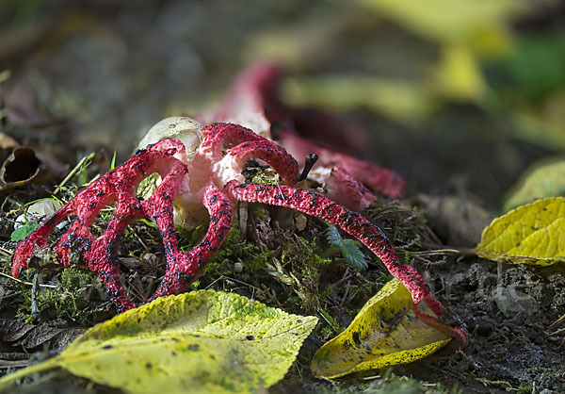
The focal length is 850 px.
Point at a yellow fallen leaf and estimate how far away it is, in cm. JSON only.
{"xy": [379, 336], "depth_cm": 23.7}
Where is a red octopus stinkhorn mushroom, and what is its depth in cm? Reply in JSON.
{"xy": [216, 194], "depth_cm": 23.4}
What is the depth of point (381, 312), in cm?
24.0
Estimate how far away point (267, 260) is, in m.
0.250
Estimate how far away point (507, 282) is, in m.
0.263
